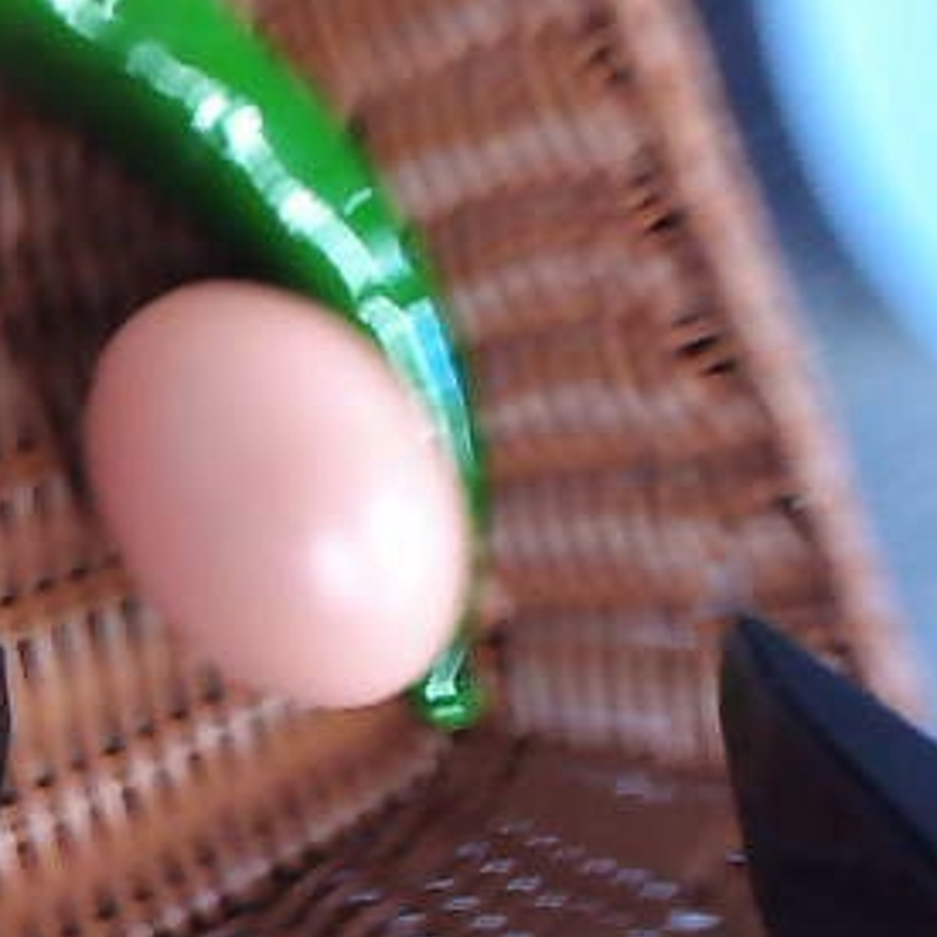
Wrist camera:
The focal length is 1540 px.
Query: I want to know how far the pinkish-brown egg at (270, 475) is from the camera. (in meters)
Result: Approximately 0.191 meters.
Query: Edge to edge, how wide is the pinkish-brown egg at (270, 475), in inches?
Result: Approximately 1.7 inches.
